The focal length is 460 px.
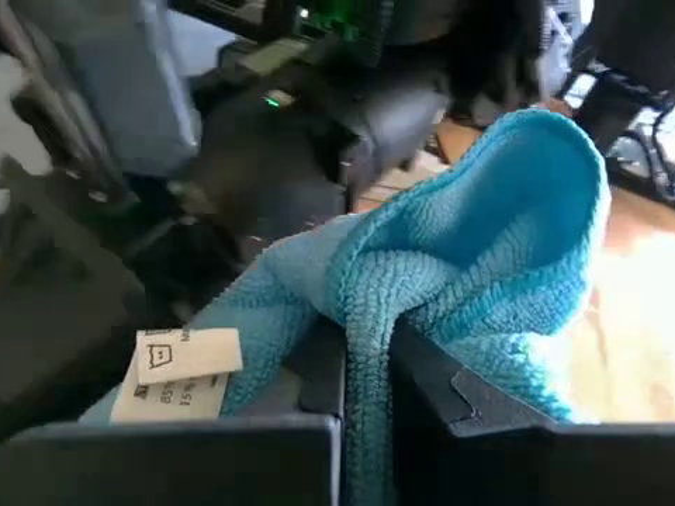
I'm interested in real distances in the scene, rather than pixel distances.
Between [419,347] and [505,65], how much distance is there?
14.3cm

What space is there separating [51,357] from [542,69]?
19.2cm

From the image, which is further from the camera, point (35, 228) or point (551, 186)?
point (35, 228)

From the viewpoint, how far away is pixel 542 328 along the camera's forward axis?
0.310ft

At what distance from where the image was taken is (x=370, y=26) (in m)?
0.147

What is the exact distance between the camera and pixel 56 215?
0.118 meters

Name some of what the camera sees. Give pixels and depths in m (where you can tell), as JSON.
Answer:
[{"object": "cloth", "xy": [466, 253], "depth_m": 0.099}, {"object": "white label", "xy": [177, 371]}]

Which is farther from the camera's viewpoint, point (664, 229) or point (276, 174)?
point (664, 229)

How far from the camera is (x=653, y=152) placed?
1.562 feet

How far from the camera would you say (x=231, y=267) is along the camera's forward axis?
0.456 feet

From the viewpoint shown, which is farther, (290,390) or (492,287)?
(492,287)

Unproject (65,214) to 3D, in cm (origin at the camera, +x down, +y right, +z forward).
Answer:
(-1.0, -7.2, 11.8)

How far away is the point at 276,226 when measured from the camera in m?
0.137

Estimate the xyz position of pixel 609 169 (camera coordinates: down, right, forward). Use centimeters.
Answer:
(-8.5, 27.6, 46.8)

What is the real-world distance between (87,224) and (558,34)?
177 mm

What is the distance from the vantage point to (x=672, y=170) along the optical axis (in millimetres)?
469

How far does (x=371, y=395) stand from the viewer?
3.13 inches
